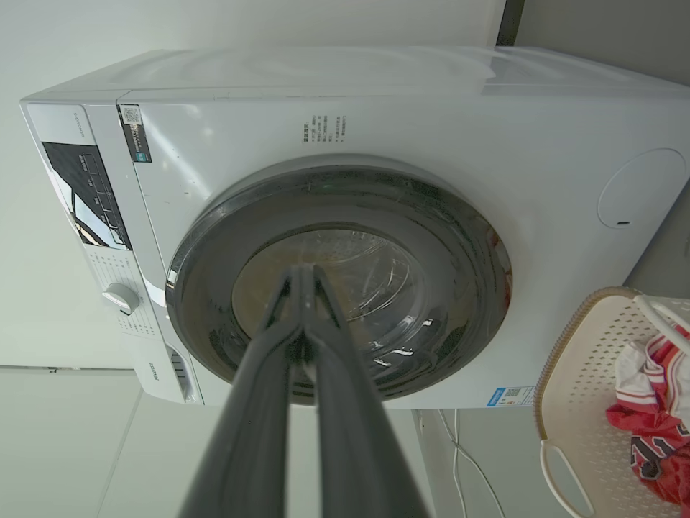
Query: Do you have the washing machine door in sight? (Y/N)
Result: Y
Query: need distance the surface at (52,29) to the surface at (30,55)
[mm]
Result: 94 mm
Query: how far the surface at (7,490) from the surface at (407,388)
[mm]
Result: 1471 mm
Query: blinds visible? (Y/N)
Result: N
